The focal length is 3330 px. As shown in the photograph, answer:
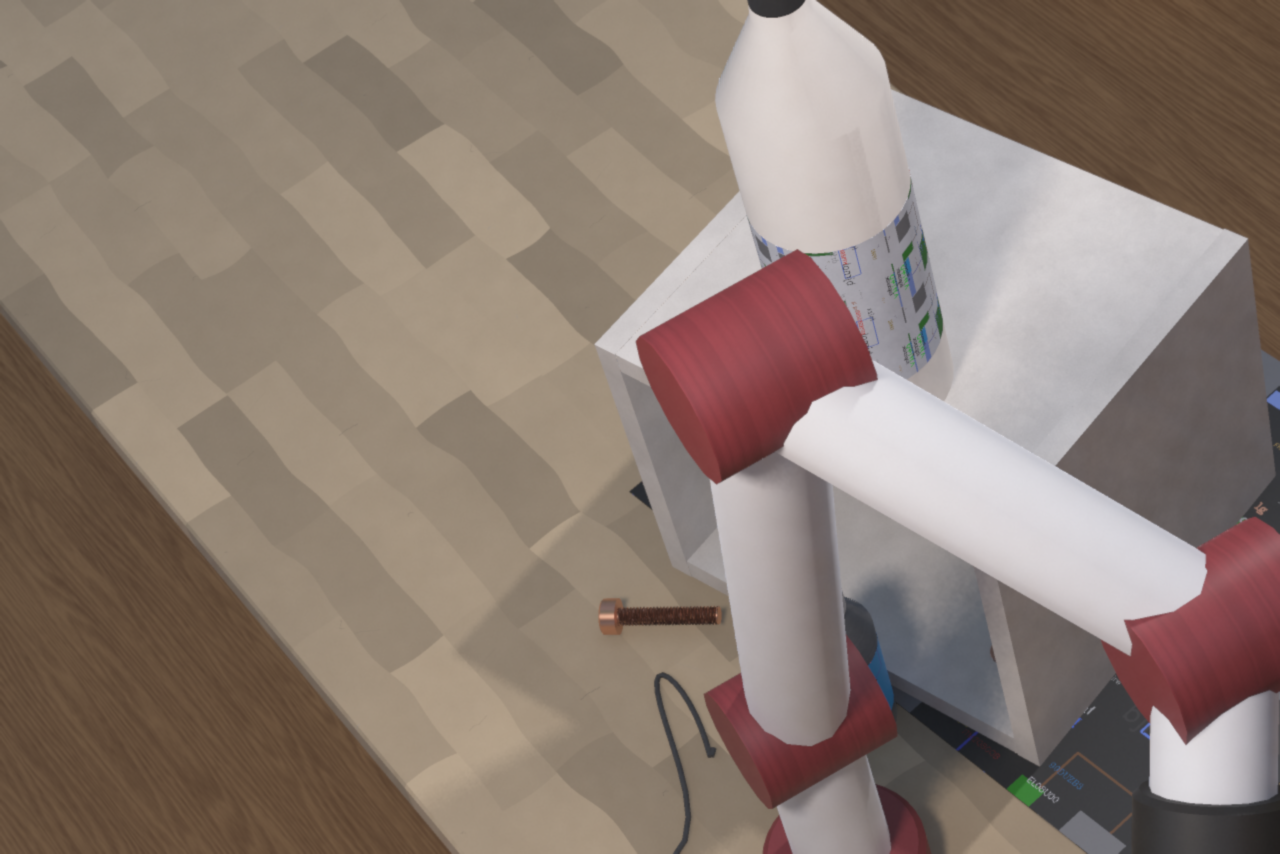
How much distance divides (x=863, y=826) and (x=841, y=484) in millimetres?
459

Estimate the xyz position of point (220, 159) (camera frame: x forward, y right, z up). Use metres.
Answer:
(2.408, -0.303, 0.193)

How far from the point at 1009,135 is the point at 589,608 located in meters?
1.186

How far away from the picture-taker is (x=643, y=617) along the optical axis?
204.1 centimetres

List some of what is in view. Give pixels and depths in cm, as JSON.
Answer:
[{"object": "bolt", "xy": [638, 616], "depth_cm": 204.4}]

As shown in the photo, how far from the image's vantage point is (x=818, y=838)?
1.827 meters

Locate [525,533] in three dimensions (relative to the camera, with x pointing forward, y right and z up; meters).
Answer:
(2.124, -0.073, -0.068)

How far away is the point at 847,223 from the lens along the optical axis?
1.698m

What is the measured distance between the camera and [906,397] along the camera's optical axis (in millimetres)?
1407

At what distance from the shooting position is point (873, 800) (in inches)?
72.14

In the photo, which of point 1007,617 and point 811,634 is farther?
point 1007,617

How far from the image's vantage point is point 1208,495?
195.9cm

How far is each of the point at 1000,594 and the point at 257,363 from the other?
2.192 feet

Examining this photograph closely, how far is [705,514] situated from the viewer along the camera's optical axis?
2.055 meters

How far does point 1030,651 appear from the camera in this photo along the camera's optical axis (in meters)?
1.858

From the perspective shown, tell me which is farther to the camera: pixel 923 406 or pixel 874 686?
pixel 874 686

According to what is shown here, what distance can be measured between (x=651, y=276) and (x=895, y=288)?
511 mm

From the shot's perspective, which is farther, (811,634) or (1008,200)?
(1008,200)
